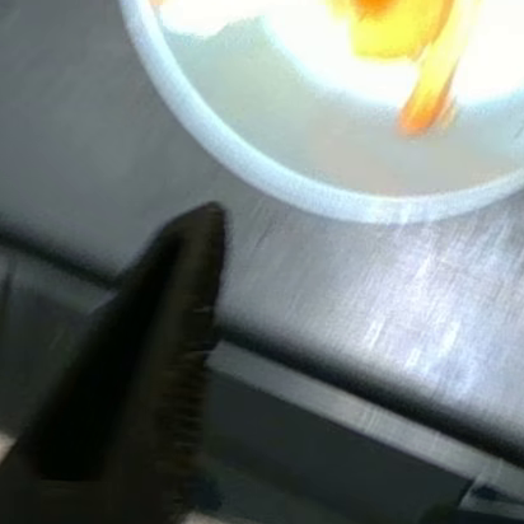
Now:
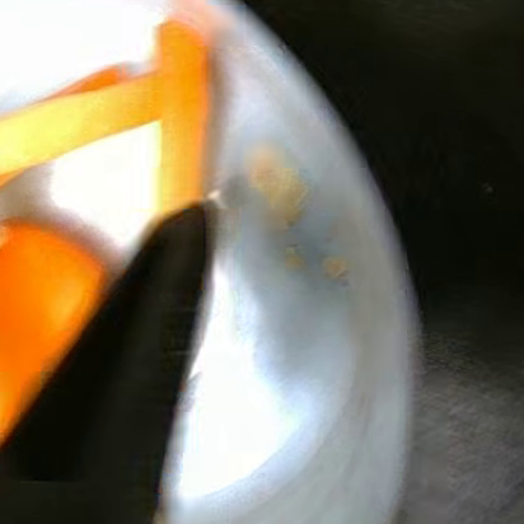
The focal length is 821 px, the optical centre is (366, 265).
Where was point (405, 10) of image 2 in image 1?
out of view
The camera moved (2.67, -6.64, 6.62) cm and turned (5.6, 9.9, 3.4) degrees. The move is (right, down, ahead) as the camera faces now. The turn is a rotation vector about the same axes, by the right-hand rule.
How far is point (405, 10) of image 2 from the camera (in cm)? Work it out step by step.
Same point in image 1: out of view, so can't triangulate
Depth ~ 12.6 cm
